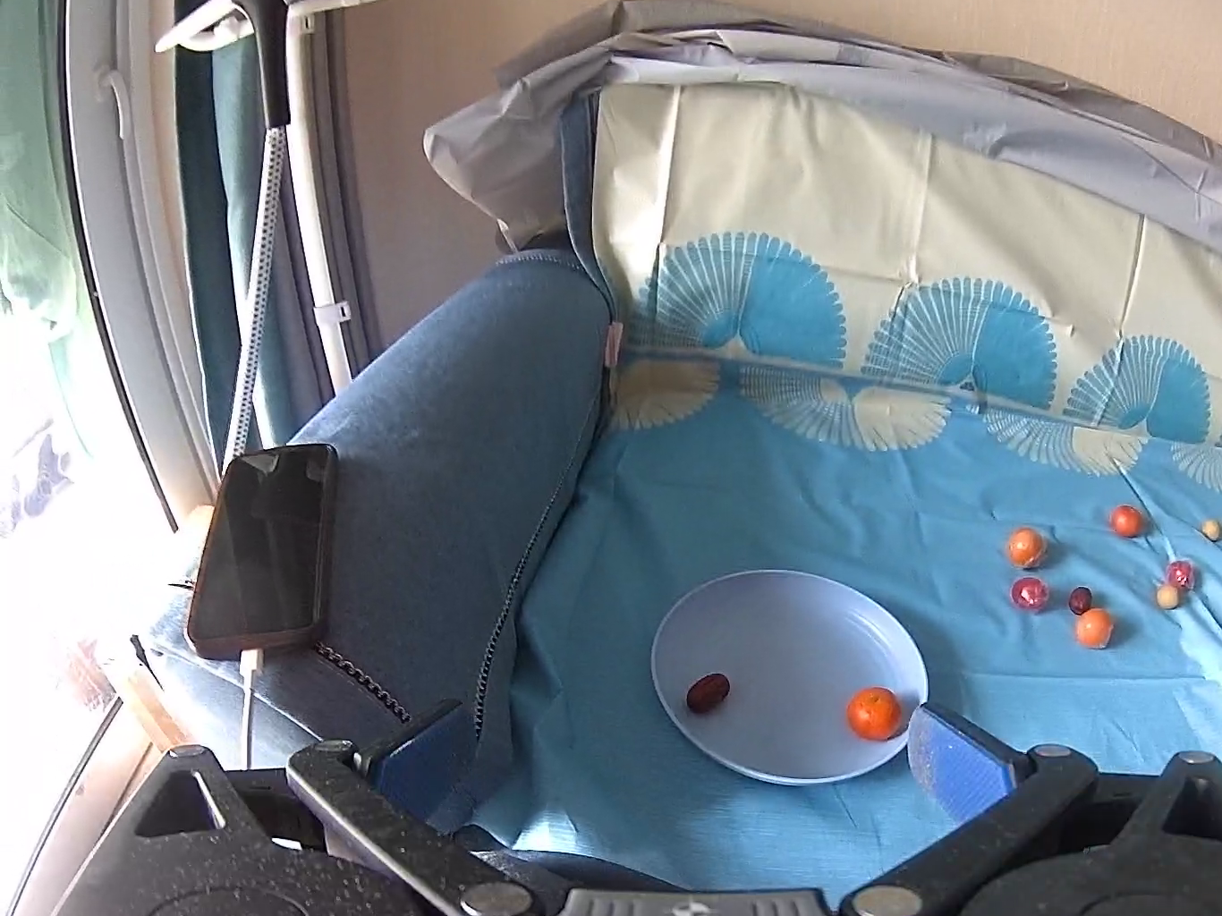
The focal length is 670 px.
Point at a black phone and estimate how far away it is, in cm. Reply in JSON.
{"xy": [264, 548], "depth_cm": 30.2}
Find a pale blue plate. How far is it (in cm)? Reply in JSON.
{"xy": [769, 629], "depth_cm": 50.5}
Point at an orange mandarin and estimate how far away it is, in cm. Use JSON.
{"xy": [872, 713], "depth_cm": 42.1}
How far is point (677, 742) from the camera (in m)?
0.42
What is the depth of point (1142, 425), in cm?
78.9
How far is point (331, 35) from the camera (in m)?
0.67
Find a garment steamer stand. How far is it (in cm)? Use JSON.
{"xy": [268, 83], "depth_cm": 49.7}
